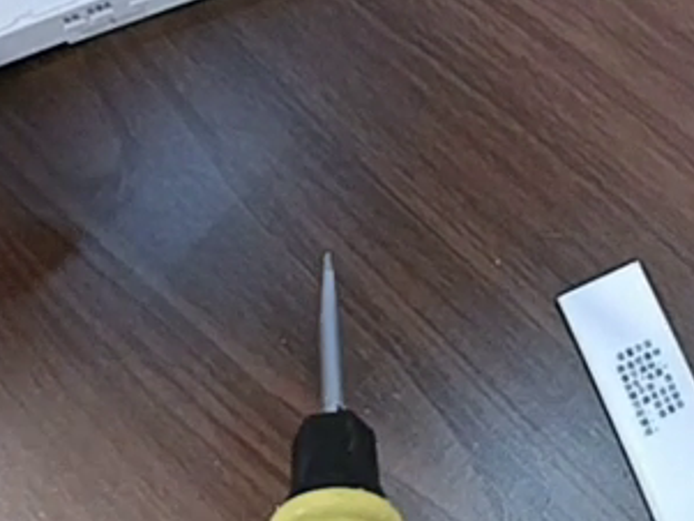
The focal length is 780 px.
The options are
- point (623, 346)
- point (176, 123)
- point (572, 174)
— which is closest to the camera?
point (623, 346)

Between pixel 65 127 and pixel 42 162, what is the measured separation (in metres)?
0.016

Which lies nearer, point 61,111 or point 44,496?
point 44,496

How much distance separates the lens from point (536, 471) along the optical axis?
0.736 ft

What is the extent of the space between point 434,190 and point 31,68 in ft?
0.541

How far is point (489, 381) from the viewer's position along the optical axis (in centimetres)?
23.4

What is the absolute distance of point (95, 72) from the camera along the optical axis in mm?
281

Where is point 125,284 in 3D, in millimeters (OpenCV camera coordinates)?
(-73, 9, 255)

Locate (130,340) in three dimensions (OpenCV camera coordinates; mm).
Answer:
(-70, 27, 249)

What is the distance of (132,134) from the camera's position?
10.69 inches

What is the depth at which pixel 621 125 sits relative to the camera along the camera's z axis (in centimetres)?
25.4

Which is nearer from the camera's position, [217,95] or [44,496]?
[44,496]

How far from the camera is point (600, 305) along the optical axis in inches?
9.16

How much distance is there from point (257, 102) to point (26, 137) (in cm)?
9.0

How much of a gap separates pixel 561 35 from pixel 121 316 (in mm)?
182

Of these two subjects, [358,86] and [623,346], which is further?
[358,86]

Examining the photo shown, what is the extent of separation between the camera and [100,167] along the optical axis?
0.882 ft

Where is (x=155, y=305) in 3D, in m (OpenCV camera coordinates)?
(-0.062, 0.015, 0.251)

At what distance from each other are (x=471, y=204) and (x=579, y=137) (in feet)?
0.146

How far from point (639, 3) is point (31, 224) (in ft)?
0.780

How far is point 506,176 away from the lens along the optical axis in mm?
253

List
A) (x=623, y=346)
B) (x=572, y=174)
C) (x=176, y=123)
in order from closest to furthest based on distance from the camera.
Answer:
(x=623, y=346) < (x=572, y=174) < (x=176, y=123)

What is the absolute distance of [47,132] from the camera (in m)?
0.275
